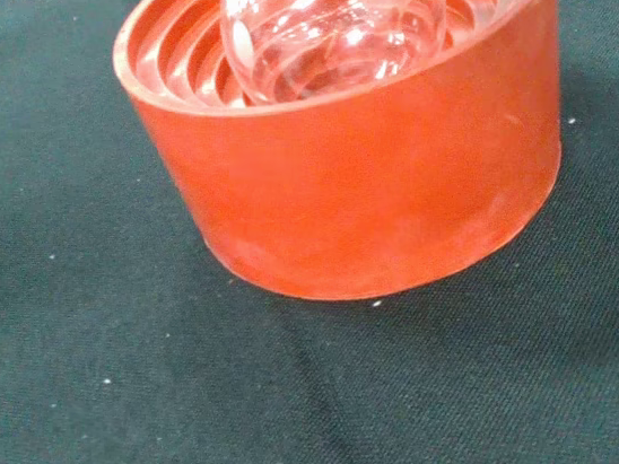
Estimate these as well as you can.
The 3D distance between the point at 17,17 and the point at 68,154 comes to 14.2 centimetres.
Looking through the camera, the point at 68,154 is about 22.4 centimetres away.
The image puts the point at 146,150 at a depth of 21.3 centimetres.
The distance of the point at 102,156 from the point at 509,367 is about 14.5 centimetres.
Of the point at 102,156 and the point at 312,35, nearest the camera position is the point at 312,35.
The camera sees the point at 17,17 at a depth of 32.8 centimetres.
